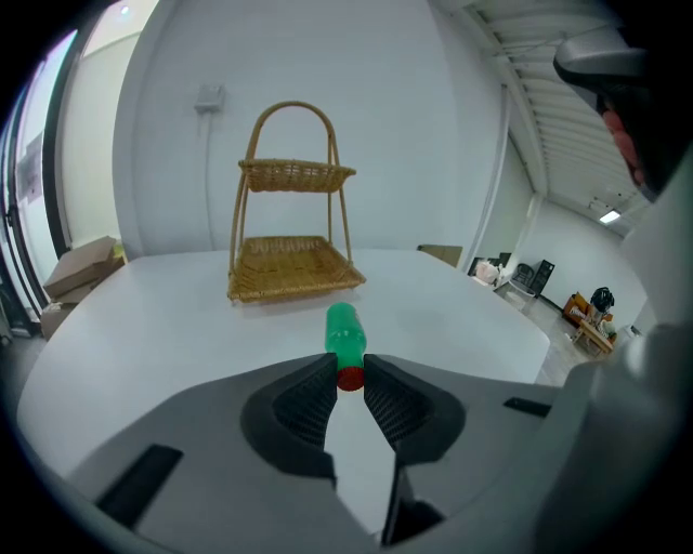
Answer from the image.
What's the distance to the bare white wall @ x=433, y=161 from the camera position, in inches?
It's roughly 28.4in from the lens.
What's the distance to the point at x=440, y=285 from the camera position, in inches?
It's roughly 17.1in from the lens.
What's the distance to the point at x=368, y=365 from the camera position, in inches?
It's roughly 3.6in from the lens.
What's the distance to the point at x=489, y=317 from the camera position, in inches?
It's roughly 12.6in from the lens.
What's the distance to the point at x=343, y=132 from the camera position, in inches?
It's roughly 19.6in from the lens.
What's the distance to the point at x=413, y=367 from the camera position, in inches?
It's roughly 2.9in from the lens.
